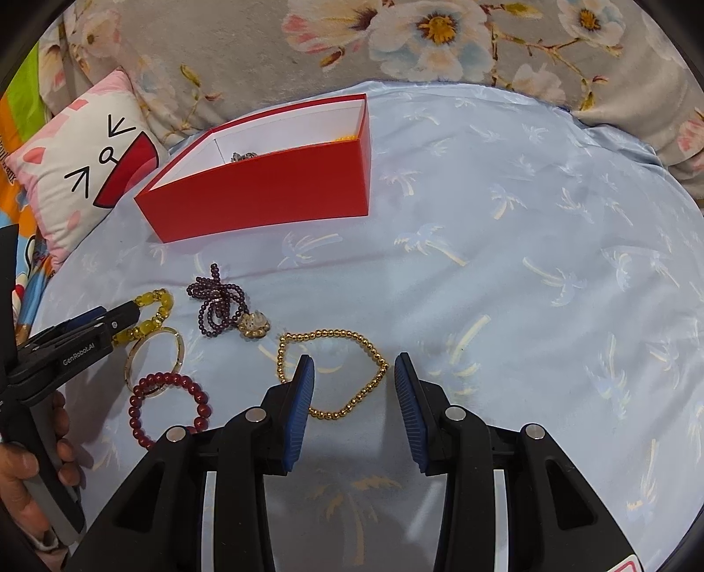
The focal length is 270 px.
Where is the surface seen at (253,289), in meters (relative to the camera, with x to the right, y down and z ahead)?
(-0.069, -0.005, 0.180)

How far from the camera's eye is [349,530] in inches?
3.40

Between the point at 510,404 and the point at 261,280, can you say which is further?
the point at 261,280

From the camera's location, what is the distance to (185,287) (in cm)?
19.3

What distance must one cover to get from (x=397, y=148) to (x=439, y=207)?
5.04 inches

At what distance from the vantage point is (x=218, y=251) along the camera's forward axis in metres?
0.21

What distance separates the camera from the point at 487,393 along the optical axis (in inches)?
4.61

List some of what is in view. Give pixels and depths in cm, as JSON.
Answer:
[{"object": "gold beads", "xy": [334, 374], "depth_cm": 13.6}]

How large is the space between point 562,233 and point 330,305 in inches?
7.82

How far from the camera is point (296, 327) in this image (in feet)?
0.52

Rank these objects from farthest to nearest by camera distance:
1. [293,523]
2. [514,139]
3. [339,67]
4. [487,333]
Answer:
[339,67] > [514,139] > [487,333] > [293,523]

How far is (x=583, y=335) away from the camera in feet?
0.40

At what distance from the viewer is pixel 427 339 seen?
14.0 centimetres

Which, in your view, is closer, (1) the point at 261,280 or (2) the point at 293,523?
(2) the point at 293,523

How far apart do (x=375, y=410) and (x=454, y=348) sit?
0.171ft

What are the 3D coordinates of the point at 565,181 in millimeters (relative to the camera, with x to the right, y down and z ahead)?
(245, -132, 224)

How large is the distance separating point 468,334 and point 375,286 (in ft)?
0.21

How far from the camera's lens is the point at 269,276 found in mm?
186
